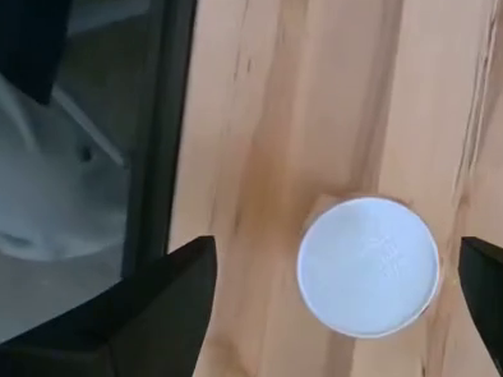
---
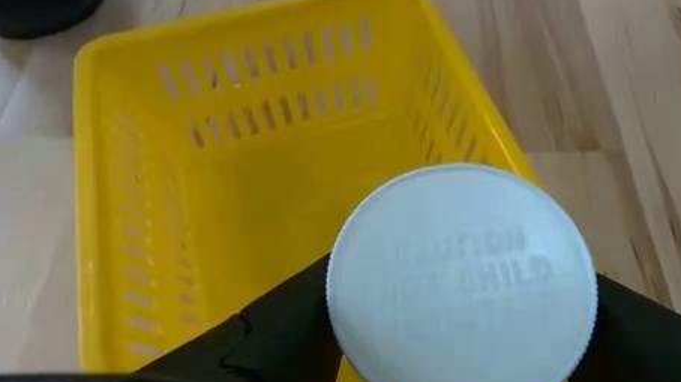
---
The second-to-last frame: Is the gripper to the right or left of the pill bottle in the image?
left
